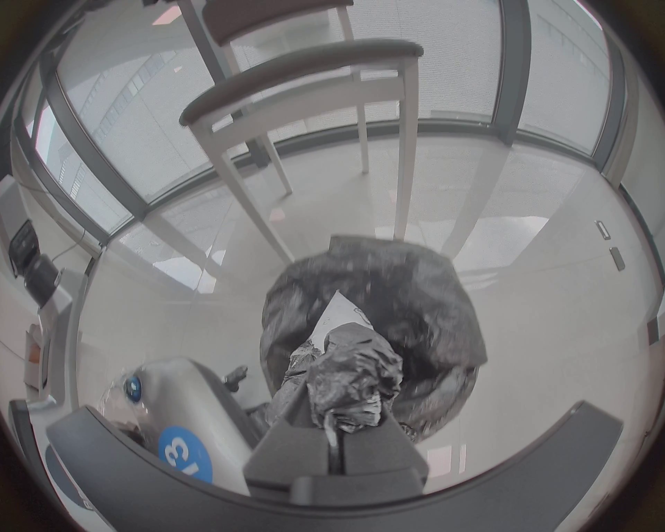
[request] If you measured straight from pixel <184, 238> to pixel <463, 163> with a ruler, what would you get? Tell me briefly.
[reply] 1405mm or so.
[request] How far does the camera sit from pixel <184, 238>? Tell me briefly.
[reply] Around 774mm.
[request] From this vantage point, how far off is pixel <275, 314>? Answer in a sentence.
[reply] That's 194mm.
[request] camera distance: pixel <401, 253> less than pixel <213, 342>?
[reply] Yes
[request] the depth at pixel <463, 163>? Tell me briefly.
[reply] Roughly 616mm.
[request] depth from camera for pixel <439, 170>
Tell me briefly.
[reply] 616mm, roughly.
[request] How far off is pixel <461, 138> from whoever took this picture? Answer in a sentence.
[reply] Its depth is about 729mm.
